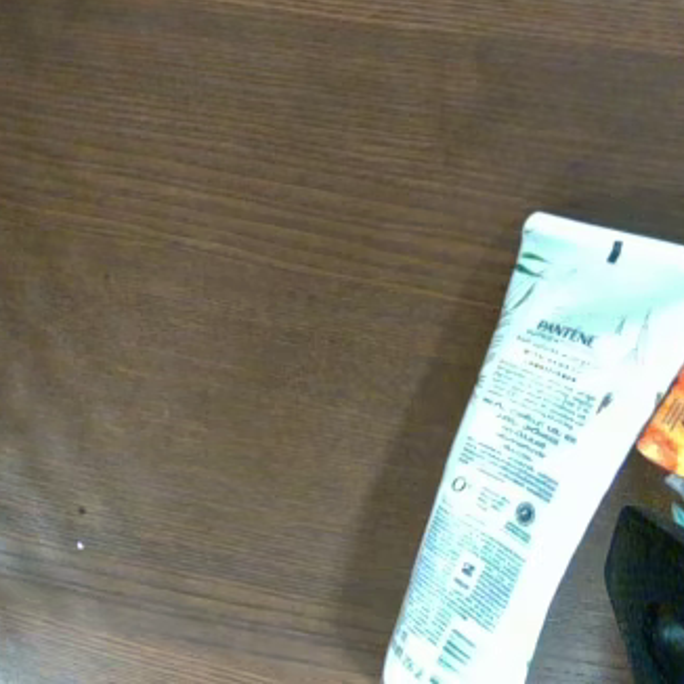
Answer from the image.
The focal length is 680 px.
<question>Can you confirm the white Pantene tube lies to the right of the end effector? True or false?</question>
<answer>true</answer>
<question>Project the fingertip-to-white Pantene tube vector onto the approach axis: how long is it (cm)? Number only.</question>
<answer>13.8</answer>
